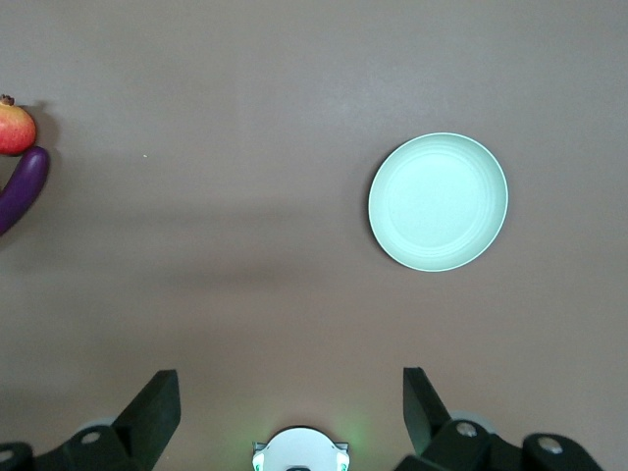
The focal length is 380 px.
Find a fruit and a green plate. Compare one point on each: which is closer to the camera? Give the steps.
Fruit: pixel (18, 131), depth ≈ 55.3 cm
Green plate: pixel (439, 190), depth ≈ 61.9 cm
Comparison: 55.3 < 61.9
Closer: fruit
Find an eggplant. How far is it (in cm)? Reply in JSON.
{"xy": [26, 182], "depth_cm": 58.6}
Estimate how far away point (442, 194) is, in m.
0.620
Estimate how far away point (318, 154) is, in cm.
61.1
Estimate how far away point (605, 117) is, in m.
0.593
